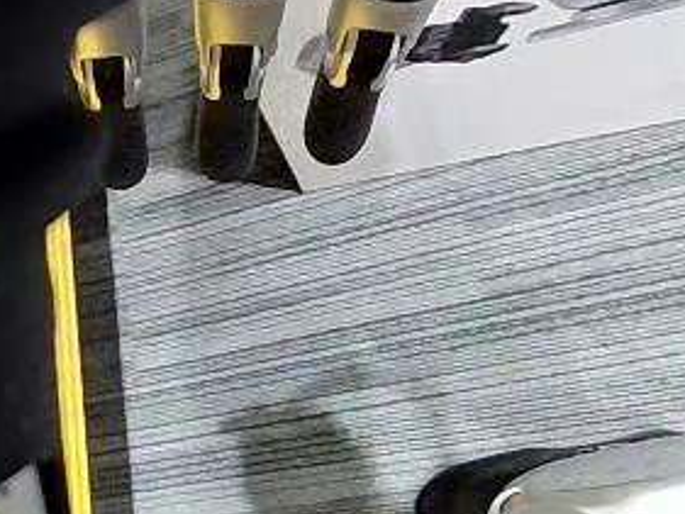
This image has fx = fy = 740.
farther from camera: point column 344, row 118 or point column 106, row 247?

point column 106, row 247

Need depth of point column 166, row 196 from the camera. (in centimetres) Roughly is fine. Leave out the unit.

65

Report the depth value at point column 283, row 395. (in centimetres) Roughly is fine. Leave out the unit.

59

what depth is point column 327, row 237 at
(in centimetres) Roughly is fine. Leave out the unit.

62

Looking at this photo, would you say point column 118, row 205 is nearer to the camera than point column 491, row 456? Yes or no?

no

